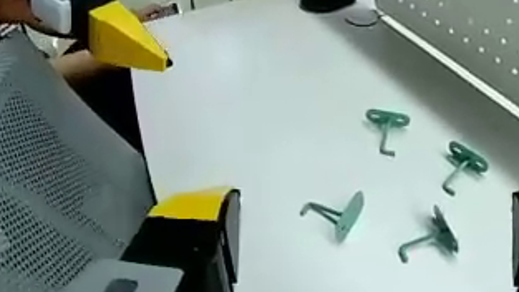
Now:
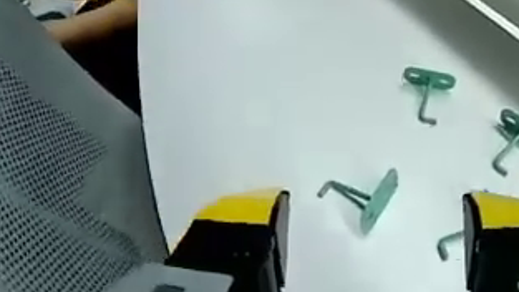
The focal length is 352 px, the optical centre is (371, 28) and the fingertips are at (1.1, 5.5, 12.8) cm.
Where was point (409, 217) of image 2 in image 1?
[373, 229]
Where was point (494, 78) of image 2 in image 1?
[444, 115]
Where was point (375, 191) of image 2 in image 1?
[345, 209]
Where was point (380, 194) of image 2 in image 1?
[350, 212]
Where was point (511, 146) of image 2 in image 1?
[458, 172]
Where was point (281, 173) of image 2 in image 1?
[266, 196]
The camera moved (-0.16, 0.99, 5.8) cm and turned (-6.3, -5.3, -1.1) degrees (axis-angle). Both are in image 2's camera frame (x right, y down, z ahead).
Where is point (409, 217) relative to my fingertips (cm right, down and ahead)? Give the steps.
In image 1: (373, 229)
Lens distortion: too large to triangulate
Depth: about 20.1 cm
Right of the camera: about 2.4 cm
Down from the camera: about 12.1 cm
Offset = (right, down, depth) - fingertips = (2.4, 12.1, 20.1) - (1.1, 5.5, 12.8) = (1.3, 6.6, 7.3) cm
Between the fingers? no
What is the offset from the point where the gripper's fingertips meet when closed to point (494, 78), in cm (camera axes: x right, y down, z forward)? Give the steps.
In image 1: (444, 115)
Lens distortion: too large to triangulate
Depth: about 31.4 cm
Right of the camera: about 11.6 cm
Down from the camera: about 4.7 cm
Offset = (right, down, depth) - fingertips = (11.6, 4.7, 31.4) - (1.1, 5.5, 12.8) = (10.5, -0.8, 18.6) cm
Between the fingers? no
